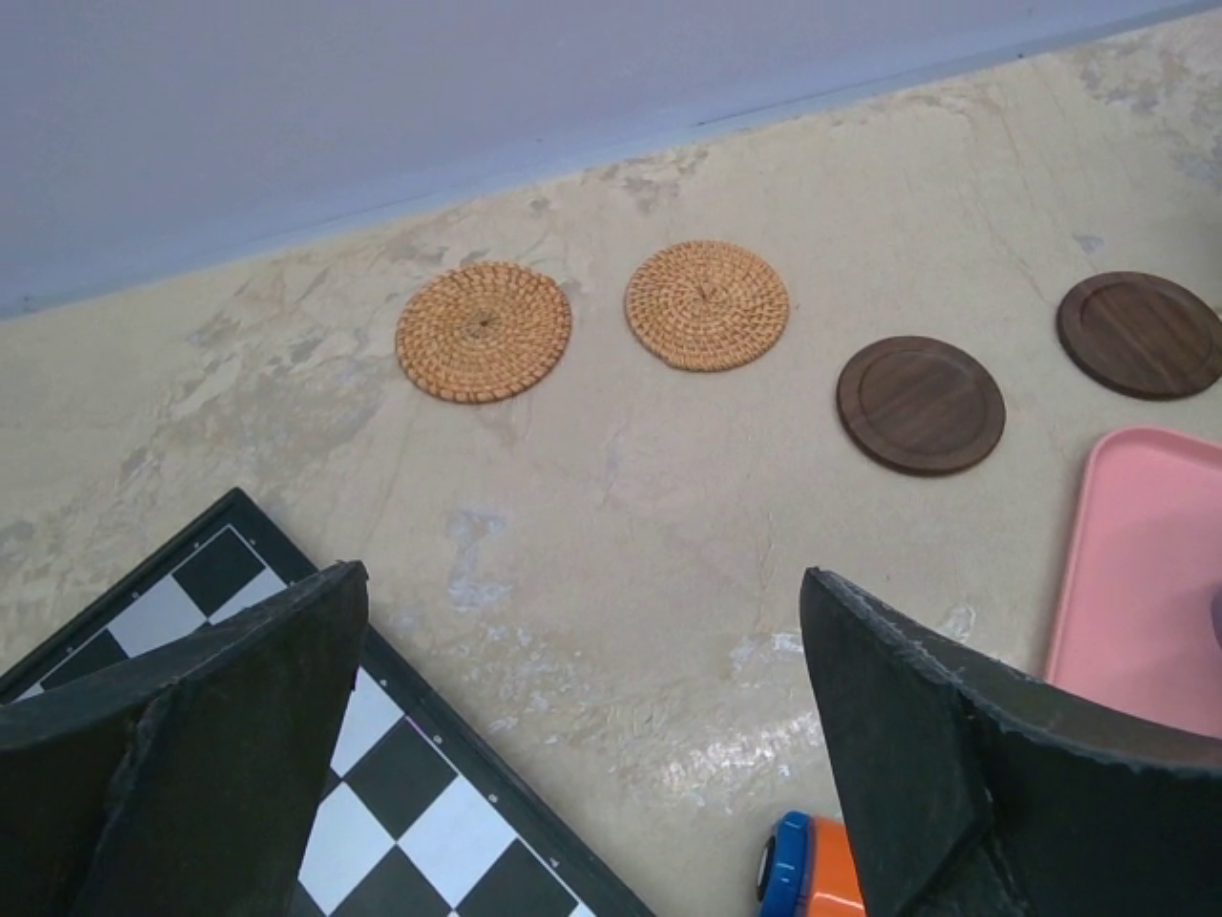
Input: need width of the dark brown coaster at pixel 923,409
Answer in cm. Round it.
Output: 9cm
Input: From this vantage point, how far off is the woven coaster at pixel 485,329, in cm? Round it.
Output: 45cm
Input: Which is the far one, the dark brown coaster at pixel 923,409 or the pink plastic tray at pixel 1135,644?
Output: The dark brown coaster
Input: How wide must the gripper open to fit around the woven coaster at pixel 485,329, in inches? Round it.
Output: 4in
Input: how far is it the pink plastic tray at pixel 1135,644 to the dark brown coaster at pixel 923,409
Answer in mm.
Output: 149mm
